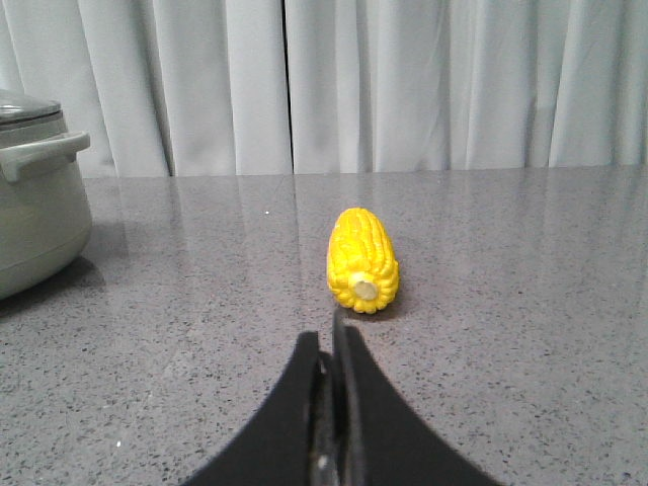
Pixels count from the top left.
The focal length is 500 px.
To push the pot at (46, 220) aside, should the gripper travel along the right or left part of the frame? left
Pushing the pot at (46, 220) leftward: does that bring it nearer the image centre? no
